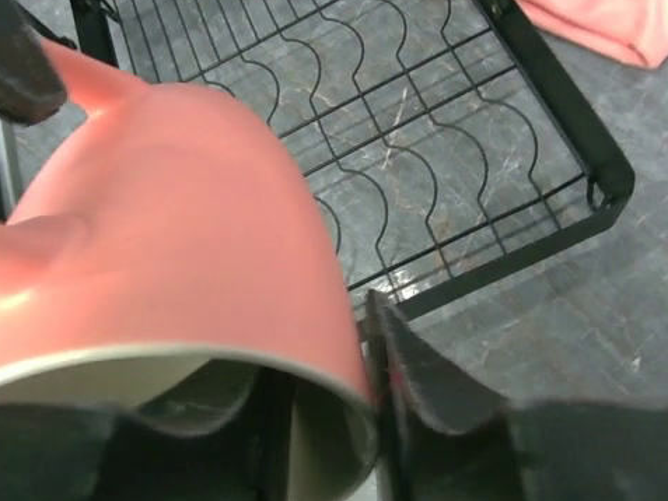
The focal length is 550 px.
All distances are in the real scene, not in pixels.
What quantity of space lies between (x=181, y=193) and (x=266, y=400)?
0.140 ft

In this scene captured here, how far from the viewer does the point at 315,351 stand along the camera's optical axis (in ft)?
0.318

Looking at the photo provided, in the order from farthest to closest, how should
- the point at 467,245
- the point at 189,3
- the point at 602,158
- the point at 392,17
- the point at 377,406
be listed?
1. the point at 189,3
2. the point at 392,17
3. the point at 467,245
4. the point at 602,158
5. the point at 377,406

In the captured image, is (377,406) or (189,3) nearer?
(377,406)

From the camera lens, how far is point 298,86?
0.419 metres

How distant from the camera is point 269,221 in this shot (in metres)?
0.110

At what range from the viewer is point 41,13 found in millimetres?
545

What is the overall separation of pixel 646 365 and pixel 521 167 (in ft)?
0.468

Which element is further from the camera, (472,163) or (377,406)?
(472,163)

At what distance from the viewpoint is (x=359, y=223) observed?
38.5 centimetres

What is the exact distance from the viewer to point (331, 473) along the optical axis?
123 mm

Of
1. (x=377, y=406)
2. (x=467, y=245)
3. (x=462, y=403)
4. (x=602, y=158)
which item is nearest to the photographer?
(x=462, y=403)

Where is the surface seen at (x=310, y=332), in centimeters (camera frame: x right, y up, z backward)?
(-0.4, -1.5, -9.9)

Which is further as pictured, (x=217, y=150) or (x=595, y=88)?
(x=595, y=88)

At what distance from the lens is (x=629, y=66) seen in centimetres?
36.2

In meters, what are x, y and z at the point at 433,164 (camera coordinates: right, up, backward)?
(0.070, 0.061, -0.382)

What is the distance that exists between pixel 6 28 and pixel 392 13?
1.229ft

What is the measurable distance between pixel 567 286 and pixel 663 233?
6.6 centimetres

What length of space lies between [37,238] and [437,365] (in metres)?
0.069

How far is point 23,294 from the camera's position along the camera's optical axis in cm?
8.5

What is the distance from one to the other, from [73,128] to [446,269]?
352 mm

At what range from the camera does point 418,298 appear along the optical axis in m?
0.294

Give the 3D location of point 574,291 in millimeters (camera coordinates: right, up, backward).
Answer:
(148, -25, -334)
